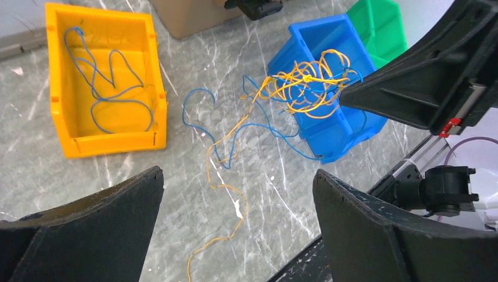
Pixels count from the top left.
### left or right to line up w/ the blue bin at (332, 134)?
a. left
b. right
b.

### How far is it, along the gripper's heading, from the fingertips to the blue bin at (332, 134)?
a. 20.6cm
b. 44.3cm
a.

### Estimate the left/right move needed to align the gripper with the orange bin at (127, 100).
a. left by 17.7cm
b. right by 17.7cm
a.

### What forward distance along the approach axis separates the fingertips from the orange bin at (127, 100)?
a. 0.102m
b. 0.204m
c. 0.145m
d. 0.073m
b.

